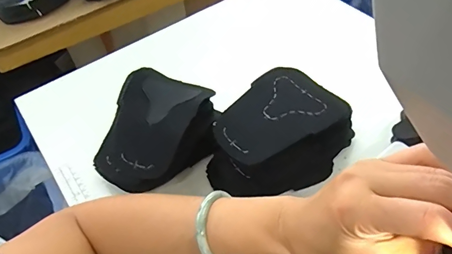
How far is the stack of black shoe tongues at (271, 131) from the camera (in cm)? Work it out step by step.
Opposite edges: (213, 131), (354, 132)
True size ≈ 16.3 cm
Size in pixels = sqrt((354 - 213)^2 + (132 - 131)^2) = 141 px
Focal length ≈ 380 px
Depth = focal length * true size / size in pixels = 380 * 16.3 / 141 = 43.9 cm
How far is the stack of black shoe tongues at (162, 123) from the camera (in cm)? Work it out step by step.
Opposite edges: (180, 81), (136, 193)
True size ≈ 14.4 cm
Size in pixels = sqrt((180 - 136)^2 + (193 - 81)^2) = 120 px
Depth = focal length * true size / size in pixels = 380 * 14.4 / 120 = 45.6 cm
